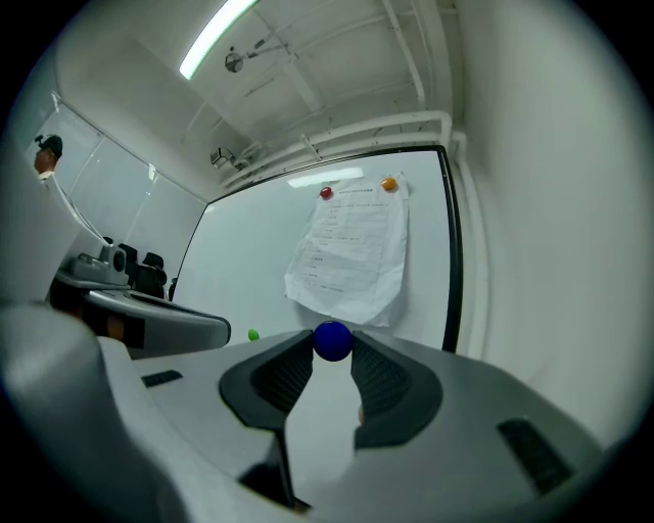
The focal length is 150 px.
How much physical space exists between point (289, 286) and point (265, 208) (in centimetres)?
29.5

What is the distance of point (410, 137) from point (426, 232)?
1.41 m

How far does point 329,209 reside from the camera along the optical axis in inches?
12.91

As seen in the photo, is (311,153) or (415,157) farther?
(311,153)

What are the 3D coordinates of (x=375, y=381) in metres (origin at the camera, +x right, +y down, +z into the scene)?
(0.024, 0.067, 0.069)

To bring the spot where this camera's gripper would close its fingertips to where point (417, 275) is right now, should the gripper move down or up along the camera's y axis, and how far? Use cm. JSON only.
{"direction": "up", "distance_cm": 2.9}

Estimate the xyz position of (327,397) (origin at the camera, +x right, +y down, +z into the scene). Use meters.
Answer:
(-0.005, 0.225, 0.201)

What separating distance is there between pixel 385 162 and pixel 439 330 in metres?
0.35

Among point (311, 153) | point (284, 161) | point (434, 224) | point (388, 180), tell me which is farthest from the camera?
point (284, 161)

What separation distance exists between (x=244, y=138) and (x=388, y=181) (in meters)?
3.32

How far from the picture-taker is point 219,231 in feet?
1.81

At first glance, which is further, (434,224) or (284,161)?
(284,161)

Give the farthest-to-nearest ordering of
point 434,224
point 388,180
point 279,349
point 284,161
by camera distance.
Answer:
point 284,161 > point 388,180 > point 434,224 > point 279,349

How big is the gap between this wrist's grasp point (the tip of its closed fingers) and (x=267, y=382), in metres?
0.06

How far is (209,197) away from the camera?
2213 mm

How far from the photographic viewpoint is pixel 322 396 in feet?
0.67

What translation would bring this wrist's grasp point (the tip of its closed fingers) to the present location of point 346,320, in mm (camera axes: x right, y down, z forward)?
(31, 37, 112)

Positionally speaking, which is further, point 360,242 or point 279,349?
point 360,242

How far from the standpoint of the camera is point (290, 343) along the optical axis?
0.08 meters

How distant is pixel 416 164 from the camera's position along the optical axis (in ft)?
0.90

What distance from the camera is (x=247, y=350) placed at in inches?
2.57

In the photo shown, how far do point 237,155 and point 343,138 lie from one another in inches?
91.35

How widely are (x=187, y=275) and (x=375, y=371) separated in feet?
2.91

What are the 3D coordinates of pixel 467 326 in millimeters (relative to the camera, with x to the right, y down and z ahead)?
(212, 105, 182)

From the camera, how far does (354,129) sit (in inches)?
44.89

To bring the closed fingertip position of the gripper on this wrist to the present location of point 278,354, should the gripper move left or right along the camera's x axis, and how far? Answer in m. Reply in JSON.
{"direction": "left", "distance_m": 0.019}

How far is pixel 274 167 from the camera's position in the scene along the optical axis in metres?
1.81
